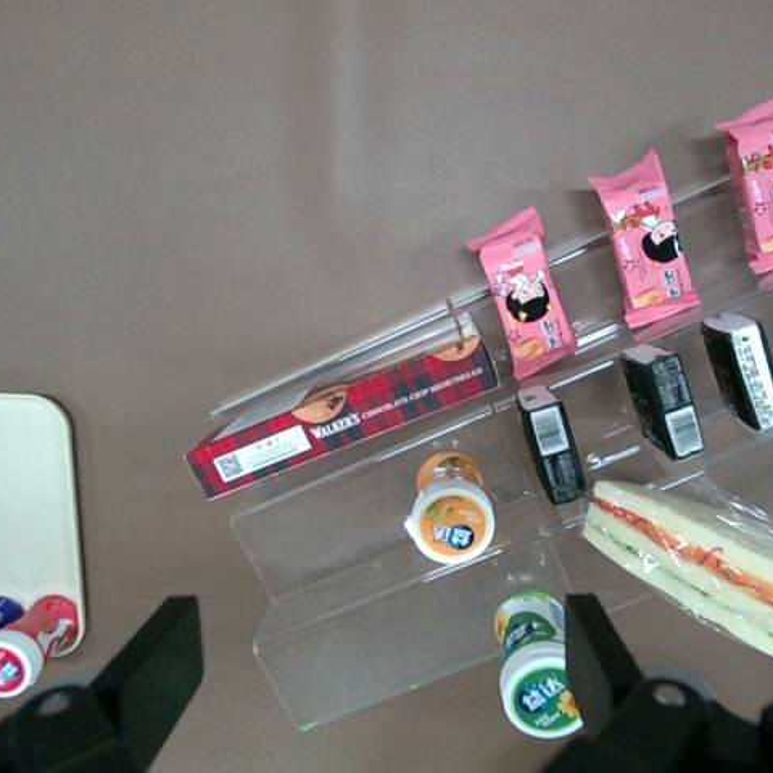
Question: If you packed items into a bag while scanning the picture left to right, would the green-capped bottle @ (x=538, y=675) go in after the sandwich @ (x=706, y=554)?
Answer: no

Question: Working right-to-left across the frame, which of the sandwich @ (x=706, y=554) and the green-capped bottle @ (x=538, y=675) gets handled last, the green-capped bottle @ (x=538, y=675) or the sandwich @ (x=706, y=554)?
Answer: the green-capped bottle

